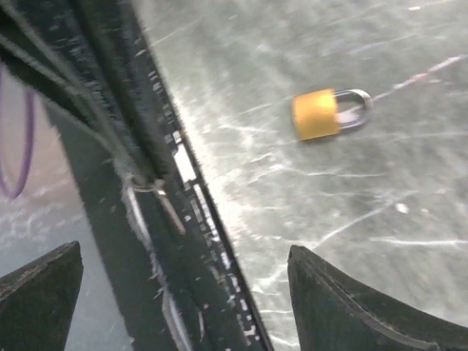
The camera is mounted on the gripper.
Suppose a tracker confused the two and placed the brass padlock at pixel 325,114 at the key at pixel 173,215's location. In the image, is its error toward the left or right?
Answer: left
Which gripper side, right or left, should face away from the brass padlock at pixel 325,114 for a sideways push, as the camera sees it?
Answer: left
